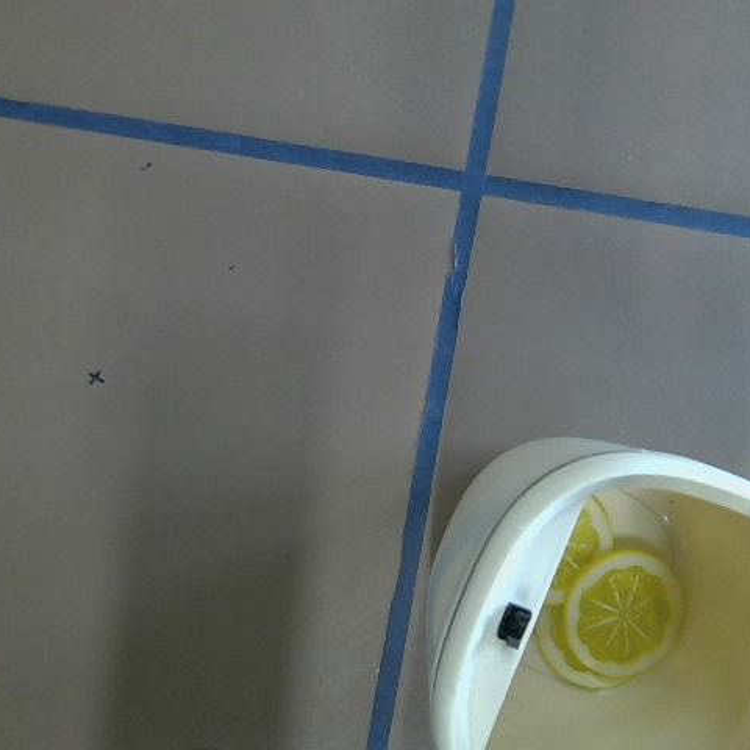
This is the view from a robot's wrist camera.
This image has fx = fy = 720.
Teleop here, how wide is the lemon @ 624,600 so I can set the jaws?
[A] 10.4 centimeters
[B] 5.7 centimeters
B
